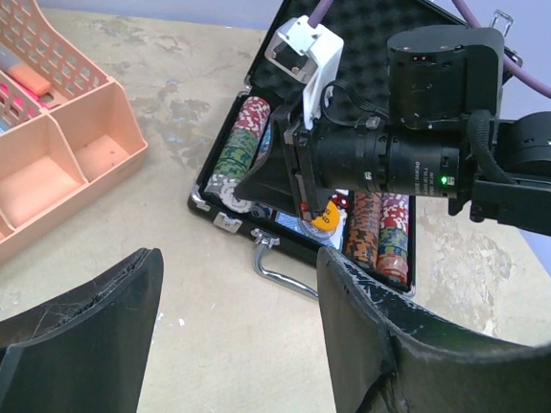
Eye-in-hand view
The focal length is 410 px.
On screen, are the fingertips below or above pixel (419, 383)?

Above

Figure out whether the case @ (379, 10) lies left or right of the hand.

Right

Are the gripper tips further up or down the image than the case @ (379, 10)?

Down

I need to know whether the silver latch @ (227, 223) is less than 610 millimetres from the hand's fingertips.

Yes

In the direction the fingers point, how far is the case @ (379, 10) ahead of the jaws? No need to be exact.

41 centimetres

